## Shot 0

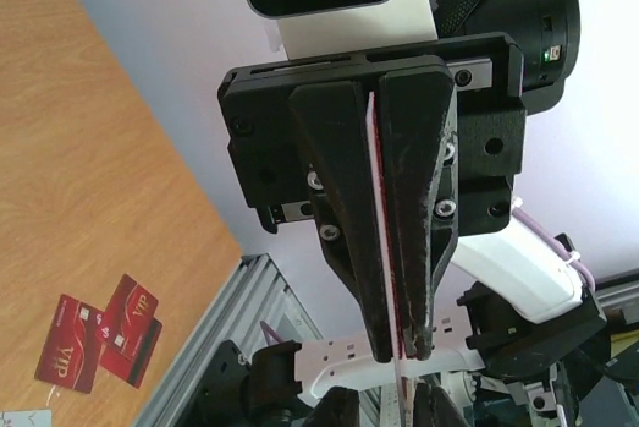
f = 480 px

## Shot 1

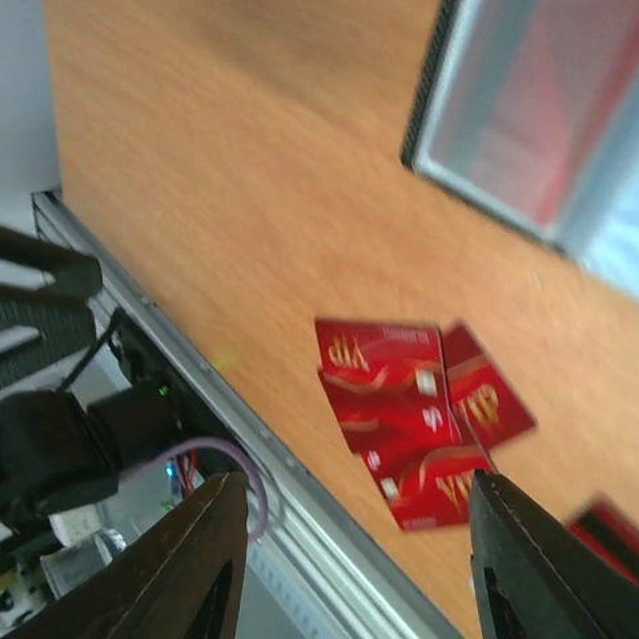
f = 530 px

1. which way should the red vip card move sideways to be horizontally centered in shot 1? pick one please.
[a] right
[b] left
[b] left
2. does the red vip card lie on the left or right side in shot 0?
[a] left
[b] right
[a] left
